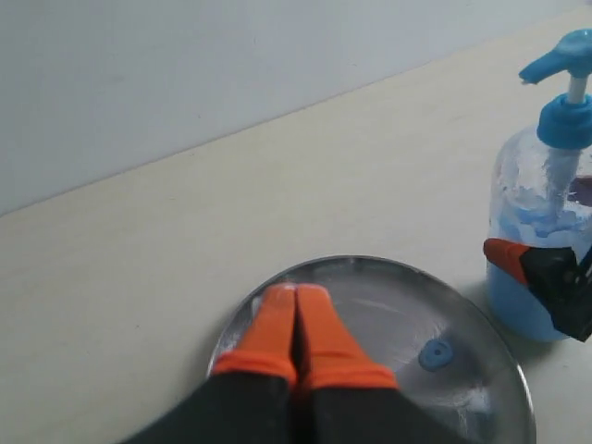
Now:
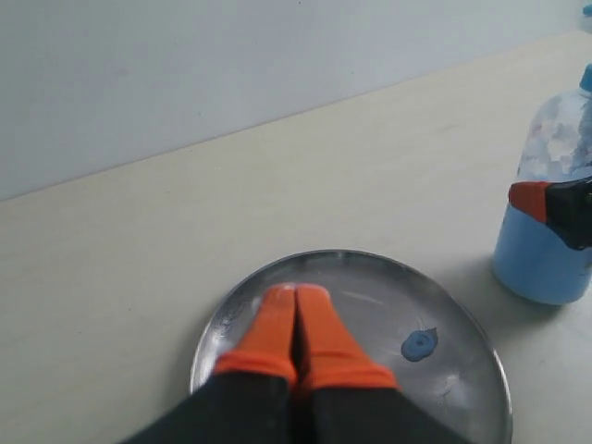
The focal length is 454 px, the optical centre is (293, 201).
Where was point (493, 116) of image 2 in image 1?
[504, 105]
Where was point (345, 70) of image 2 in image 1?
[349, 64]
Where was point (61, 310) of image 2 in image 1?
[69, 329]
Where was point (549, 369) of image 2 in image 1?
[572, 375]
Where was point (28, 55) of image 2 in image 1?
[20, 67]
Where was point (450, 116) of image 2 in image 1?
[459, 106]
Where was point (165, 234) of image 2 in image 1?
[171, 244]
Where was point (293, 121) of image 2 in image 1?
[297, 119]
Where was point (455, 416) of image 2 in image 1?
[477, 430]
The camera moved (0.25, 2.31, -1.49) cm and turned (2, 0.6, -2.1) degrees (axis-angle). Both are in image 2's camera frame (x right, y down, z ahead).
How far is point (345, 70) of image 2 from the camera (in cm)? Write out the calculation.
Match in image 1: (349, 64)
Lens distortion: small
Without the rotation = (349, 64) rotated by (-2, -0.6, 2.1) degrees = (348, 83)
Shift in y = 83 − 70 = 13 px
Pixels from centre = 83 − 201 = -118 px
Depth = (focal length × move down − pixels from centre × move ahead) / shift = (454 × 2.31 − (-118) × (-1.49)) / 13 = (1048.74 − 175.82) / 13 = 872.92 / 13 = 67.1 cm
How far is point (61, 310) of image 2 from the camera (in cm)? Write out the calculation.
Match in image 1: (69, 329)
Lens distortion: small
Without the rotation = (69, 329) rotated by (-2, -0.6, 2.1) degrees = (56, 338)
Shift in y = 338 − 310 = 28 px
Pixels from centre = 338 − 201 = 137 px
Depth = (focal length × move down − pixels from centre × move ahead) / shift = (454 × 2.31 − 137 × (-1.49)) / 28 = (1048.74 − (-204.13)) / 28 = 1252.87 / 28 = 44.7 cm
